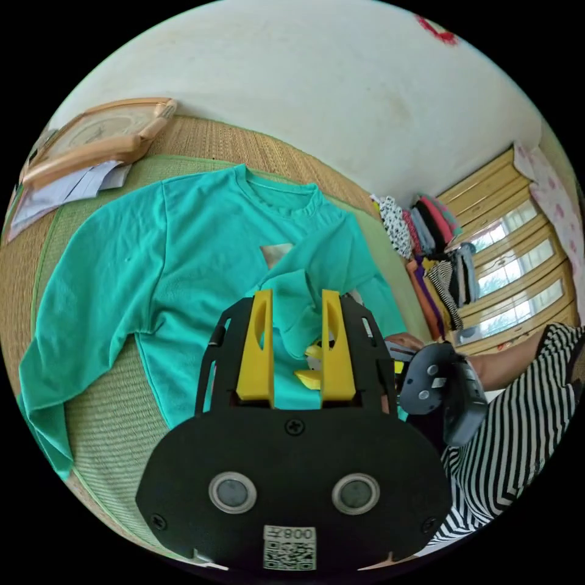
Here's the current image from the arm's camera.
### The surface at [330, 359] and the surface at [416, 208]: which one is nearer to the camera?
The surface at [330, 359] is the nearer one.

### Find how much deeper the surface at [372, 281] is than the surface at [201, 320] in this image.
33.7 centimeters more distance.

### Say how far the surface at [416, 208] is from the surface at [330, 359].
About 175.2 centimeters, straight-line.

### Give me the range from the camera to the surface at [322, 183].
65.2 centimeters.

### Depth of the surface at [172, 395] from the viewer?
Roughly 16.1 centimeters from the viewpoint.

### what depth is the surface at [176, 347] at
Its depth is about 18.7 centimeters.

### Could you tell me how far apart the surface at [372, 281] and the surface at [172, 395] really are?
approx 60.1 centimeters

